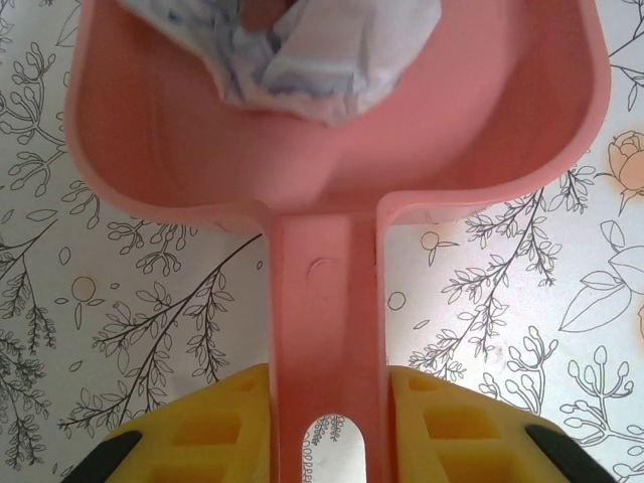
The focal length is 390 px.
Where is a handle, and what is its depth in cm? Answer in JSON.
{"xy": [327, 337], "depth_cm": 8.5}
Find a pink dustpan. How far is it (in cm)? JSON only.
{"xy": [497, 110], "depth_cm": 12.3}
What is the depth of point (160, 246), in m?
0.138
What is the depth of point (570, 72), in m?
0.100
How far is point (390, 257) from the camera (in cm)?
13.2
